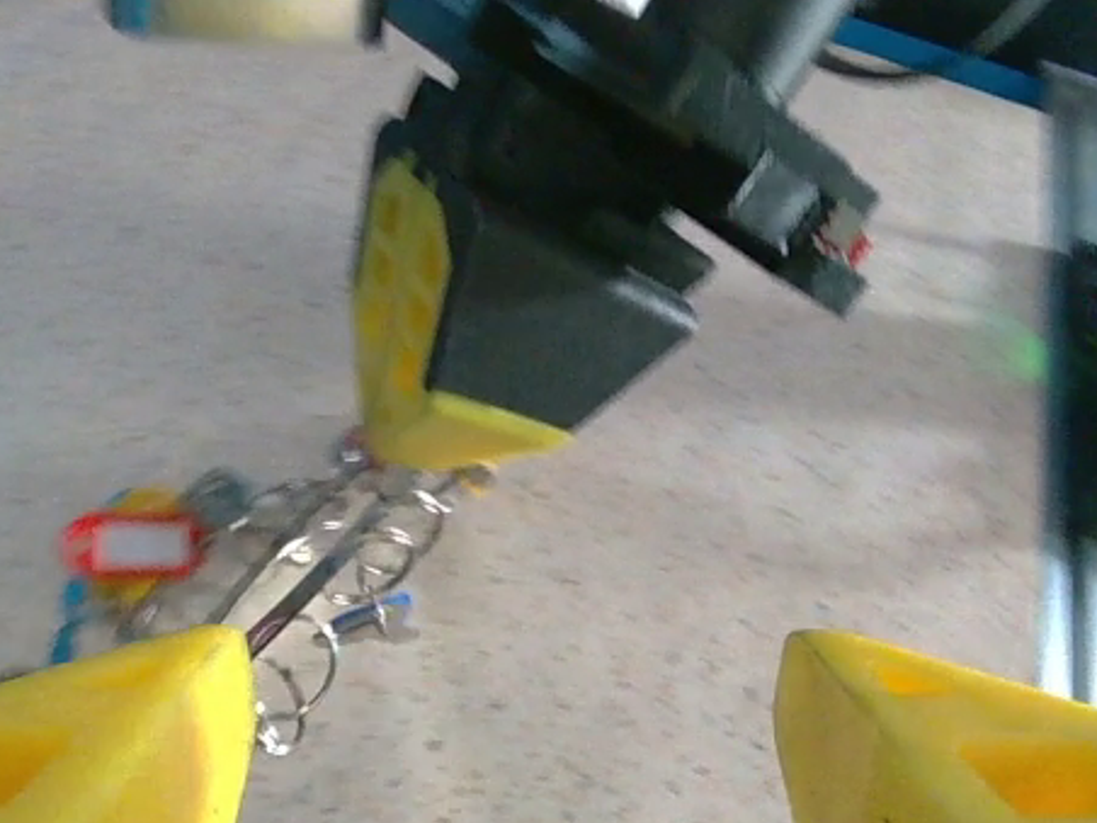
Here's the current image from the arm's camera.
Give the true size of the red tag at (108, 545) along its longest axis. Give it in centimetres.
4.6
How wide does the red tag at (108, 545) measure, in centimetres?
2.2
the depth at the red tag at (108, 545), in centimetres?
32.3
